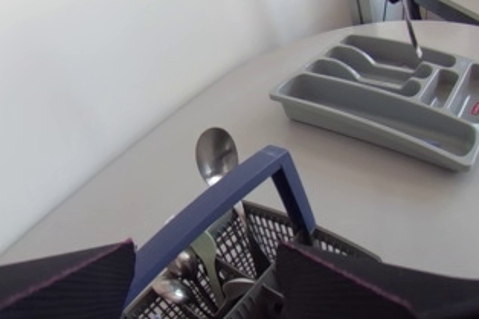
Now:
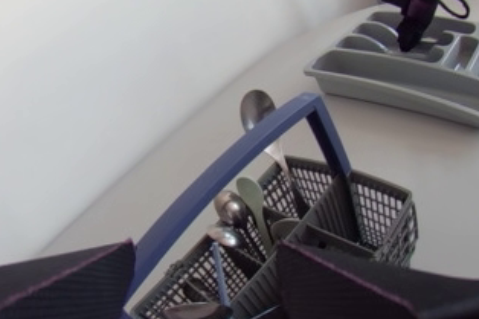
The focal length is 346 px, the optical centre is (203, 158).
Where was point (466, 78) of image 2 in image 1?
[443, 116]
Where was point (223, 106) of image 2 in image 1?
[176, 126]
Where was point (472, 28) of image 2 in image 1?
[451, 60]
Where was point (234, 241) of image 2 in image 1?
[181, 296]
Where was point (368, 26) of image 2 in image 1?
[341, 50]
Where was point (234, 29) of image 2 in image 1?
[200, 42]
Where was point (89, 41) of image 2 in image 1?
[45, 47]
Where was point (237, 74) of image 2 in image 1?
[196, 91]
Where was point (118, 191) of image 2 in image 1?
[67, 208]
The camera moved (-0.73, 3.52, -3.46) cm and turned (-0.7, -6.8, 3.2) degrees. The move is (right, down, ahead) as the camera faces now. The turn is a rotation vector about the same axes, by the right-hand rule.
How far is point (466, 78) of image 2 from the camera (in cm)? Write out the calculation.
Match in image 1: (443, 116)
Lens distortion: too large to triangulate
Depth by eye ~ 40.0 cm
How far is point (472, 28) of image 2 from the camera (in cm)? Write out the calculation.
Match in image 1: (451, 60)
Lens distortion: too large to triangulate
Depth by eye ~ 47.7 cm
